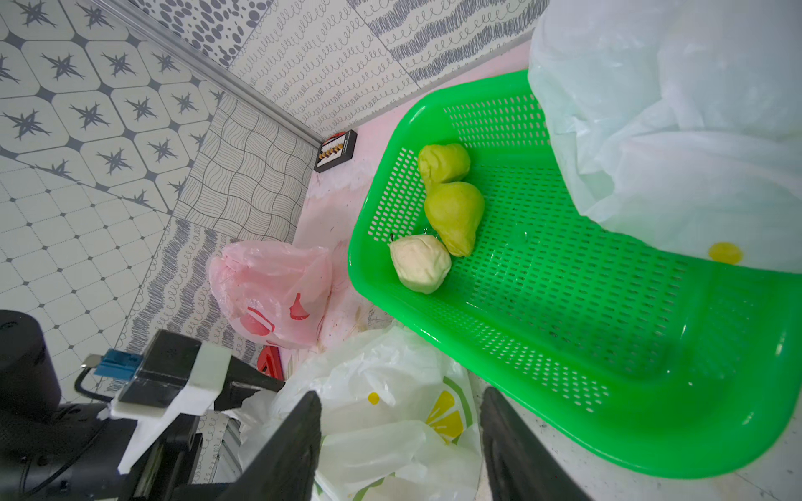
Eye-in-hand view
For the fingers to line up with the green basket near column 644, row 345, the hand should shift two hundred three millimetres right.
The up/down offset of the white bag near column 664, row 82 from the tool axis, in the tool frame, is ninety-four millimetres up.
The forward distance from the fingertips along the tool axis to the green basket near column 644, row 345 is one hundred twelve millimetres.
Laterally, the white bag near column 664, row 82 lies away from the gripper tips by one hundred sixty-two millimetres right.
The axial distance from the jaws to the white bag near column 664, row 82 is one hundred thirty-four millimetres.
